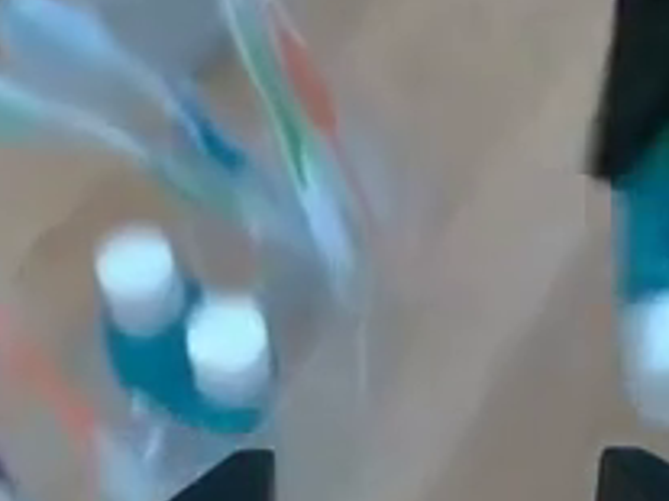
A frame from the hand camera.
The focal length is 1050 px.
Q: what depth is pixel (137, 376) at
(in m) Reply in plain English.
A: In this image, the depth of pixel (137, 376) is roughly 0.303 metres.
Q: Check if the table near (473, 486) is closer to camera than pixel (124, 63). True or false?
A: false
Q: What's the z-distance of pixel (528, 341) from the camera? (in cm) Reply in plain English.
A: Pixel (528, 341) sits 38.9 centimetres from the camera.
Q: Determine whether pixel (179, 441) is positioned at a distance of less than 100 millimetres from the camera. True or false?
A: false
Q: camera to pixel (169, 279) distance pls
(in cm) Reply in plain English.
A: Looking through the camera, pixel (169, 279) is about 29.6 centimetres away.
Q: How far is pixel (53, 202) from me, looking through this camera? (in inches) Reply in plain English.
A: Along the camera's viewing axis, pixel (53, 202) is 17.4 inches out.
